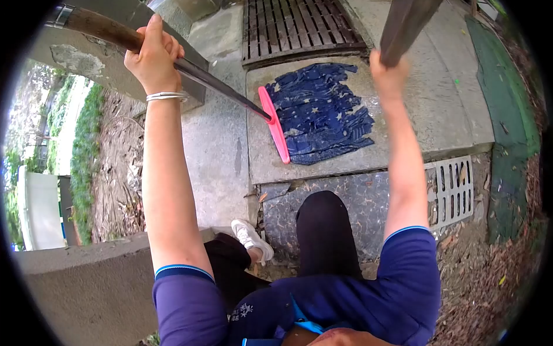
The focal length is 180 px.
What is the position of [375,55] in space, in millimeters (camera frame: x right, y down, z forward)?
(182, -216, 242)

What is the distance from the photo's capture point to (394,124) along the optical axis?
0.28 m

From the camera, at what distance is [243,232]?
2.571 feet

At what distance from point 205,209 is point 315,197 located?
675 mm

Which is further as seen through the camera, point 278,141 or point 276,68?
point 276,68

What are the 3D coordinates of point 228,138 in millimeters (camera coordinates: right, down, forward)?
(-244, -171, 877)

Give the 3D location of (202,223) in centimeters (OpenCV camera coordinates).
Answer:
(-40.0, 27.3, 89.3)

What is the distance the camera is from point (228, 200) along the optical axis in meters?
0.86

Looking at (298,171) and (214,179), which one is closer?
(298,171)

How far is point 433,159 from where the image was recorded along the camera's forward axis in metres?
0.64

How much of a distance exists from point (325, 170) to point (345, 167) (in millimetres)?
88

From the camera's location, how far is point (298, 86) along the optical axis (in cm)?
76.2

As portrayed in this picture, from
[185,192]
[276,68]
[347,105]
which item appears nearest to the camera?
[185,192]

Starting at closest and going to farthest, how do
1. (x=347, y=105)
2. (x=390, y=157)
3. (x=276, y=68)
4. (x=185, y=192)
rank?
(x=185, y=192) → (x=390, y=157) → (x=347, y=105) → (x=276, y=68)

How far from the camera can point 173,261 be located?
192 millimetres

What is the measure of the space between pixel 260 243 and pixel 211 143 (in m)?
0.56

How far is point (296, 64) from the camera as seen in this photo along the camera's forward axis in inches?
31.22

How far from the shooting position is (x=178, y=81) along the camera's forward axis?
0.639 feet

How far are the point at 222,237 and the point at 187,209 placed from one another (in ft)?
1.36

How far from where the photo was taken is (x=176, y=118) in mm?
211

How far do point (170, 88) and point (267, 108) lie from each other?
591mm

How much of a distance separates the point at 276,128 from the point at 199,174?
19.10 inches

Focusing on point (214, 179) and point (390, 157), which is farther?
point (214, 179)
